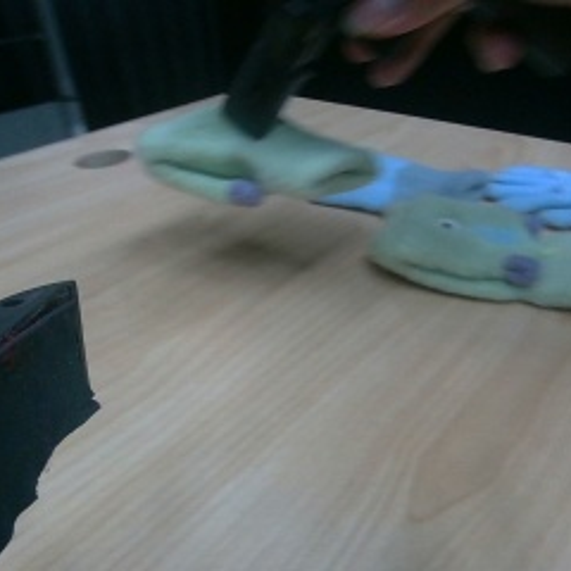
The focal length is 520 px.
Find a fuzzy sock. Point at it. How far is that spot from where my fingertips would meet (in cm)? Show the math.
Where the fingertips would meet: pixel (334, 320), depth ≈ 11.4 cm
Fuzzy sock: pixel (229, 167), depth ≈ 23.8 cm
Ahead = object depth − fingertip depth = 23.8 − 11.4 = 12.4 cm
Right of the fingertips ≈ -3.8 cm
Down from the fingertips ≈ -6.2 cm
Distance = √(ahead² + right² + down²) = √(12.4² + (-3.8)² + (-6.2)²) = 14.4 cm
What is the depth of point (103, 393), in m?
0.21
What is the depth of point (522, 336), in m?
0.23
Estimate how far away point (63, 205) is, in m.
0.38
